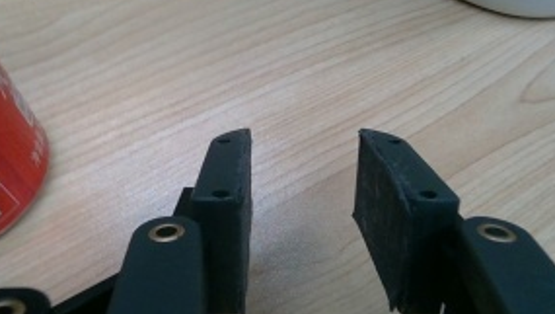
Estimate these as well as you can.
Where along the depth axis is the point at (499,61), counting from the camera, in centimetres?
The distance between the lens and the point at (499,61) is 17.5 cm.
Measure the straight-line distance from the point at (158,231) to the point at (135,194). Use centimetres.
The straight-line distance between the point at (158,231) and the point at (135,194) is 6.7 cm.
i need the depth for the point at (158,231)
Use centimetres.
The point at (158,231) has a depth from the camera of 7.0 cm.
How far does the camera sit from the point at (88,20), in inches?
The depth of the point at (88,20) is 6.8 in.
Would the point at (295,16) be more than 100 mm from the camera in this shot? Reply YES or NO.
YES
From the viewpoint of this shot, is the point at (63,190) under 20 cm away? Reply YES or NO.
YES
